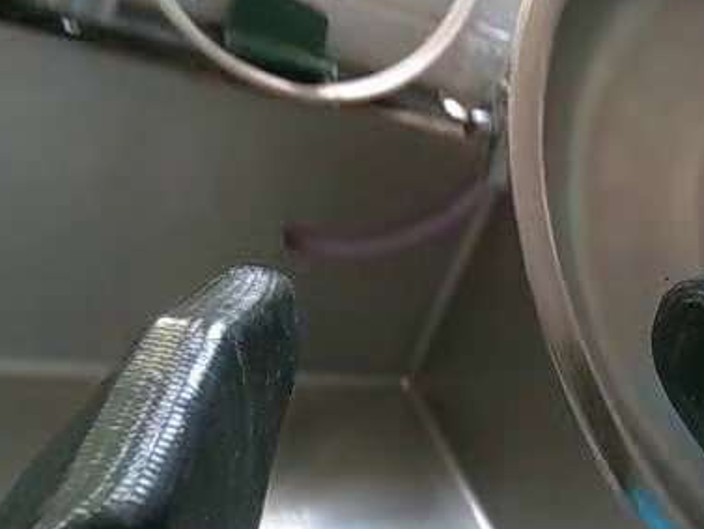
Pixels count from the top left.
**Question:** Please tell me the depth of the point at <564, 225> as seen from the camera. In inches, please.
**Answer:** 5.0

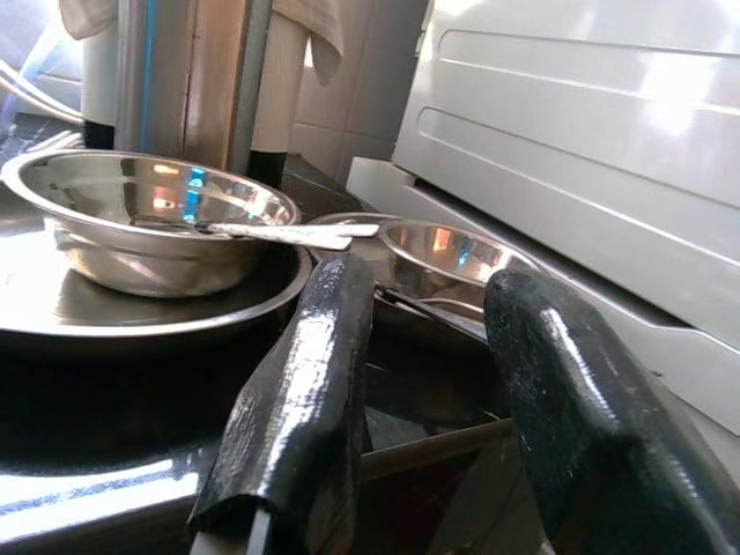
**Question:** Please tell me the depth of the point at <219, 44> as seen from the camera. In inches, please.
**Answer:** 14.0

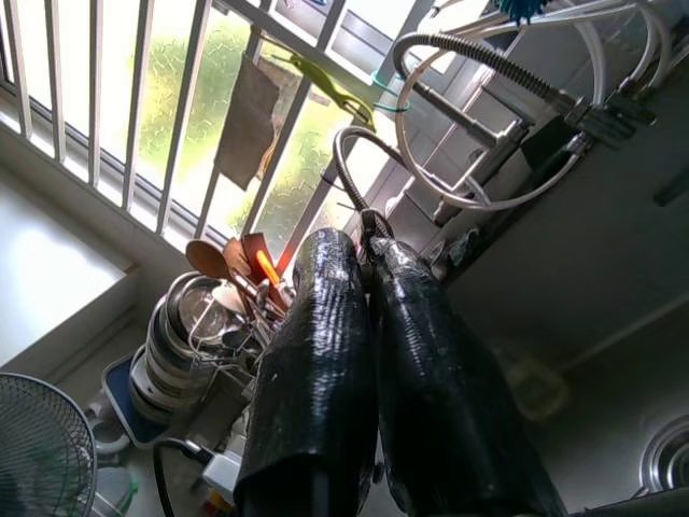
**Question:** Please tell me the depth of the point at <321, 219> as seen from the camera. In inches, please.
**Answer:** 34.0

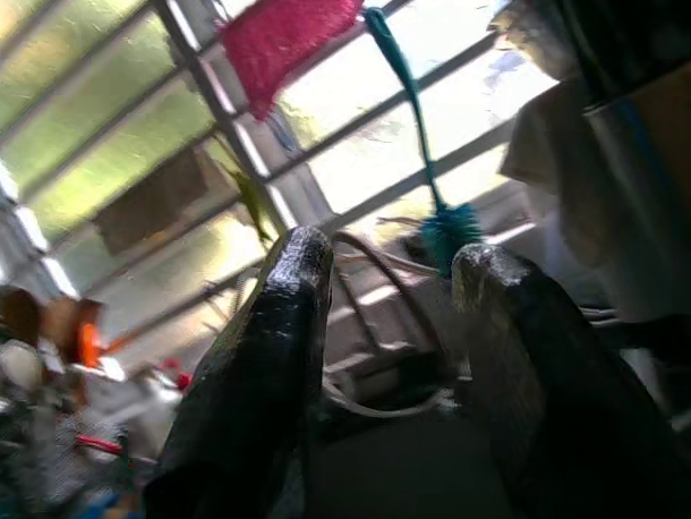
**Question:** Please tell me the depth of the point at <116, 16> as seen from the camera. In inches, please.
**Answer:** 28.3

